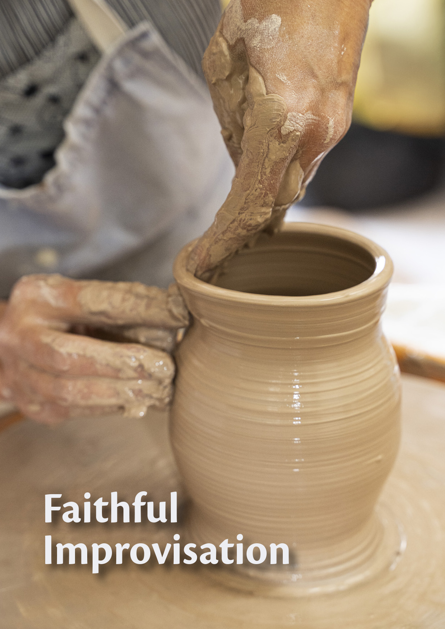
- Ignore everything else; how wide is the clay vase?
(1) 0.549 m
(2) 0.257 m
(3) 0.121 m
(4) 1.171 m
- 3
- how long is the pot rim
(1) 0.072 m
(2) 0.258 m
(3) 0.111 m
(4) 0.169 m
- 3
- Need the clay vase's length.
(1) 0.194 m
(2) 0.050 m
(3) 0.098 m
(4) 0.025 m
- 1
